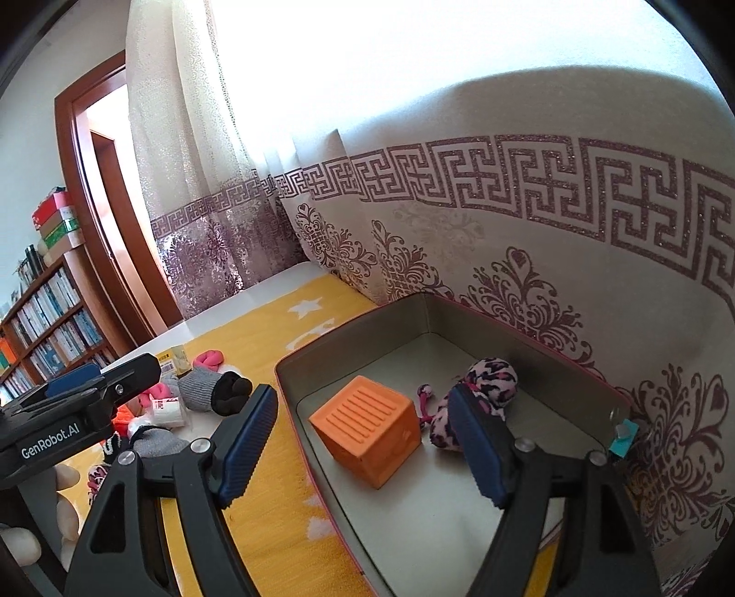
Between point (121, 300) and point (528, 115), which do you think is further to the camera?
point (121, 300)

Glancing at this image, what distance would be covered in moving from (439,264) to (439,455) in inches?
6.42

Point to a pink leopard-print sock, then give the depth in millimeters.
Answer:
[487,381], 191 millimeters

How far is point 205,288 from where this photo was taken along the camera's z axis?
65.1cm

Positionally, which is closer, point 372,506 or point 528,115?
point 528,115

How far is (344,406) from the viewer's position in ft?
0.631

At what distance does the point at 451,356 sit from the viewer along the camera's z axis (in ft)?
0.919

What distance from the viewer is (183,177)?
0.527 meters

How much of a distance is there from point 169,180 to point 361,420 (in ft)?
2.247

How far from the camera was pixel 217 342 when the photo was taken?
1.512ft

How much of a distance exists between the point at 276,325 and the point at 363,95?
360 mm

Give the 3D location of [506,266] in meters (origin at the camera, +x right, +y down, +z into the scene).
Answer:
(0.097, -0.032, 0.171)

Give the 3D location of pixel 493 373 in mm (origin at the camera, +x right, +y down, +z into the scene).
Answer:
(100, 45, 194)

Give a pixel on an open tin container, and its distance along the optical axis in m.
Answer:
(460, 515), 0.145 m

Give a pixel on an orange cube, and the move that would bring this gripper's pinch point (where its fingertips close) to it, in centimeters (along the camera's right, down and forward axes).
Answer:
[368, 432], offset (0.3, 3.8, 3.9)

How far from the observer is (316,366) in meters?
0.278

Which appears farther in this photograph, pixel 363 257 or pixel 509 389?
pixel 363 257

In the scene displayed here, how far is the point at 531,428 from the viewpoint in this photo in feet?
0.591

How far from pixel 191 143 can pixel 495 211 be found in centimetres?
70.2

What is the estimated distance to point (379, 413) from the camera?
17.8 centimetres
